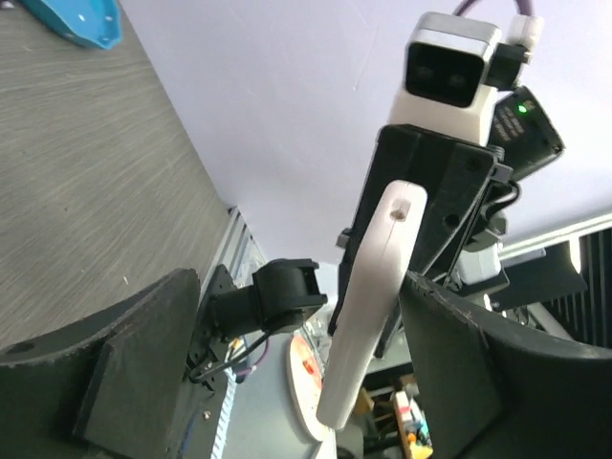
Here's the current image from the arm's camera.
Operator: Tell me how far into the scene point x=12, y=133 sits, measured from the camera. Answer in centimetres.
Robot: Approximately 29.8cm.
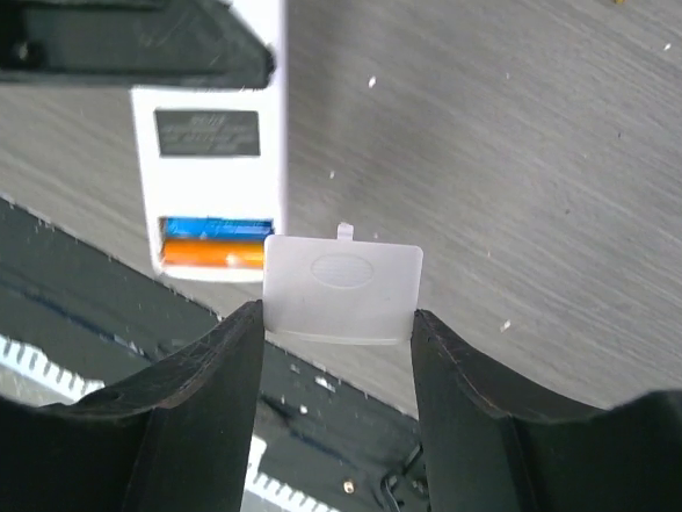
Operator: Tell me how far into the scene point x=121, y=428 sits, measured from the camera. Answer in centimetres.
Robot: Approximately 5.1cm.
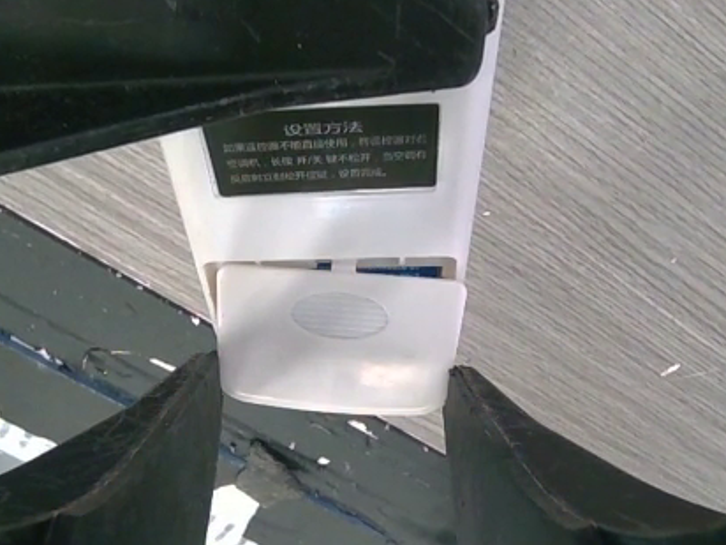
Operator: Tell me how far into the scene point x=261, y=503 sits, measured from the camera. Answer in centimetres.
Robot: Approximately 34.1cm.
